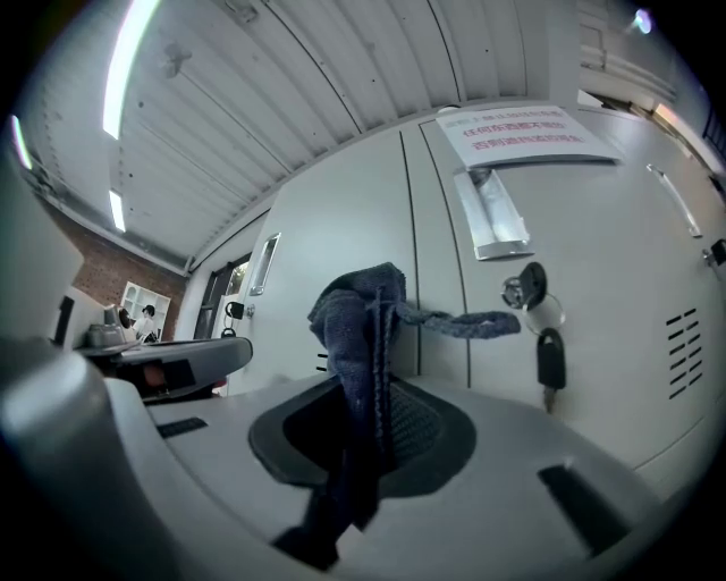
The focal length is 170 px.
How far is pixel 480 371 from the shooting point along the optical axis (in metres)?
0.085

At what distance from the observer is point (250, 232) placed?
1703mm

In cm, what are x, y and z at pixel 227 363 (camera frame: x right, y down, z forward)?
(-10.4, 6.0, 10.4)

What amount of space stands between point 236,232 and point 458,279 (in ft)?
8.110

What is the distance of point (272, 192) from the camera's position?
1369mm

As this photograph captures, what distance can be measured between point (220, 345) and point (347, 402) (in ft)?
0.334

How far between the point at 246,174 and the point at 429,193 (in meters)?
1.921

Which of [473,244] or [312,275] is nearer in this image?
[473,244]

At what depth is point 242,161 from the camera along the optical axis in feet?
3.805

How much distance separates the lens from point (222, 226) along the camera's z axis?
2008mm

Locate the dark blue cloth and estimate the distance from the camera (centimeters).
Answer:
(356,339), 8.9 centimeters

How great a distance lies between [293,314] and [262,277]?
10.6 cm

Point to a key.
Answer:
[550, 361]

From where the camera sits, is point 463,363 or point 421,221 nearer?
point 463,363

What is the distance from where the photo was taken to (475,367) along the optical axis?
87mm

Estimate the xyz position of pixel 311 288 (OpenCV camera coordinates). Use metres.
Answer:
(-0.055, 0.004, 0.174)

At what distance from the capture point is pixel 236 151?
1.053 m

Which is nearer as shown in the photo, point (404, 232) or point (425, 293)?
point (425, 293)

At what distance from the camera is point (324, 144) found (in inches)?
43.44
